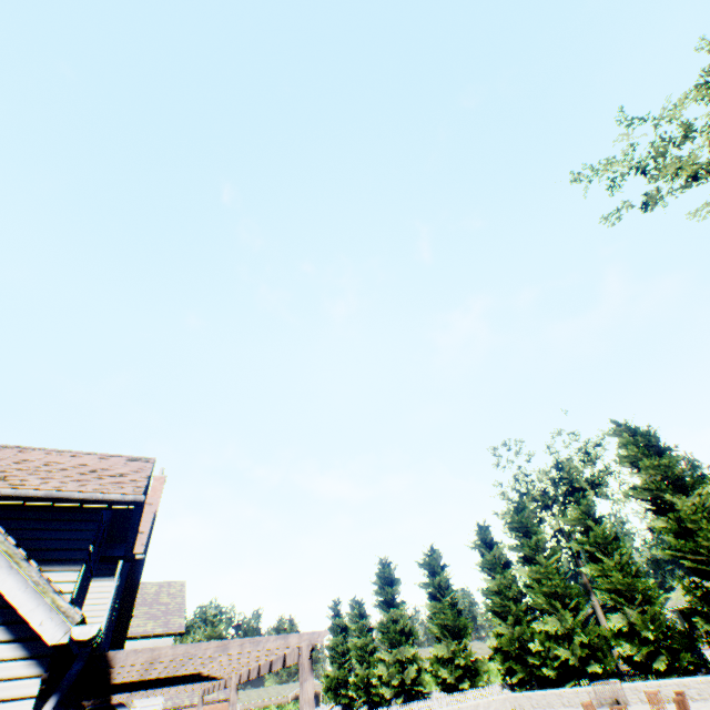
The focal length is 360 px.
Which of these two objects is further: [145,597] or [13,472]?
[145,597]

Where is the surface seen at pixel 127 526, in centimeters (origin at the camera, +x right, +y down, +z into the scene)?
(-527, 396, 820)

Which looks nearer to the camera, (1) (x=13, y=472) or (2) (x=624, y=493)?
(1) (x=13, y=472)

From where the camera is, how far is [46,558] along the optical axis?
226 inches

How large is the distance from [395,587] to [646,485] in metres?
30.1

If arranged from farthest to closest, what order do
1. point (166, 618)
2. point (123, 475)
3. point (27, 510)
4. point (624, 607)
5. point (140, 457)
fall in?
point (166, 618) → point (624, 607) → point (140, 457) → point (123, 475) → point (27, 510)

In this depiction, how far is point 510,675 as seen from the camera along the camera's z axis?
27250mm

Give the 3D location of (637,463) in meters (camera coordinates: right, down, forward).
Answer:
(18.47, 7.07, 23.22)

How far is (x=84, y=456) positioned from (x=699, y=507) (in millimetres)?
28085

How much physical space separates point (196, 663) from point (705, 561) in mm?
25991

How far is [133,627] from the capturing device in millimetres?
25266

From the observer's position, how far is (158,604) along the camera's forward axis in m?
28.2

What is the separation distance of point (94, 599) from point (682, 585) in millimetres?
27107

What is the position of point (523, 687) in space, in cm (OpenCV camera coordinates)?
(1189, 2350, 2511)

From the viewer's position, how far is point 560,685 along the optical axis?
25.1 m

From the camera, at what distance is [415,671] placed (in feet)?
123

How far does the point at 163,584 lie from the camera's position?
3095 centimetres

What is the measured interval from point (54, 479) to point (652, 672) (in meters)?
30.6

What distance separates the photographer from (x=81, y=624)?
13.6ft

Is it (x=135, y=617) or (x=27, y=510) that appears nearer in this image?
(x=27, y=510)

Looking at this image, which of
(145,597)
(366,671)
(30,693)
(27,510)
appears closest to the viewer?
(30,693)

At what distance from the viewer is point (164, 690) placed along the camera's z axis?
30.4ft

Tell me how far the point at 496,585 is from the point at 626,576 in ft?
34.1
